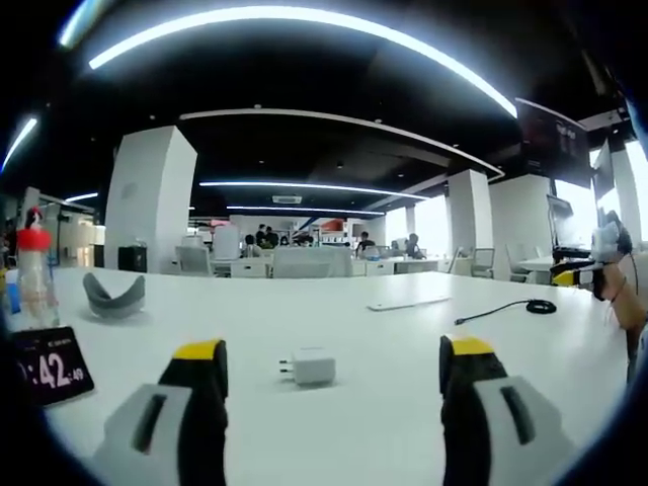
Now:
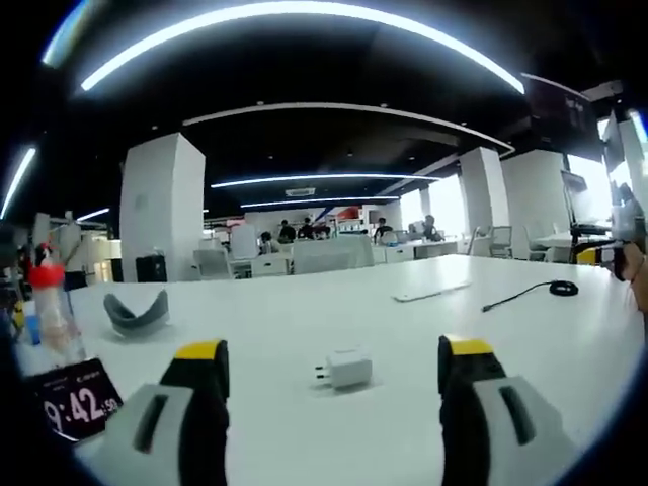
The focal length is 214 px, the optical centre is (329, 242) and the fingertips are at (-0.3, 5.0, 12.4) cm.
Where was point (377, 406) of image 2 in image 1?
[339, 404]
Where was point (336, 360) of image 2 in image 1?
[300, 357]
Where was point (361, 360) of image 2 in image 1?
[325, 358]
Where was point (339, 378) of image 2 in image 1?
[302, 374]
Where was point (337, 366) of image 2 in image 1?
[301, 361]
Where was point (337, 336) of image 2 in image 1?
[306, 337]
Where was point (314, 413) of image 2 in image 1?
[274, 405]
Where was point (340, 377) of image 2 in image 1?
[303, 373]
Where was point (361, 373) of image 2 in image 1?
[325, 371]
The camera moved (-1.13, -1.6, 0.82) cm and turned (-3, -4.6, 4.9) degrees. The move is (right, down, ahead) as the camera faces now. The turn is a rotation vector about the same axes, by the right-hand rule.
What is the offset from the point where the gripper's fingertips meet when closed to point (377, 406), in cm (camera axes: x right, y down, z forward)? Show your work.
Match in image 1: (339, 404)
Lens distortion: too large to triangulate
Estimated depth ~ 16.6 cm
Right of the camera ~ 4.9 cm
Down from the camera ~ 16.7 cm
From the fingertips = (right, down, depth) - fingertips = (4.9, 16.7, 16.6) - (-0.3, 5.0, 12.4) = (5.2, 11.7, 4.2) cm
Between the fingers? no
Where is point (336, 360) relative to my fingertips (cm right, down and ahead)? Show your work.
Match in image 1: (300, 357)
Lens distortion: too large to triangulate
Estimated depth ~ 21.3 cm
Right of the camera ~ 0.8 cm
Down from the camera ~ 13.3 cm
From the fingertips = (right, down, depth) - fingertips = (0.8, 13.3, 21.3) - (-0.3, 5.0, 12.4) = (1.1, 8.3, 8.9) cm
Between the fingers? no
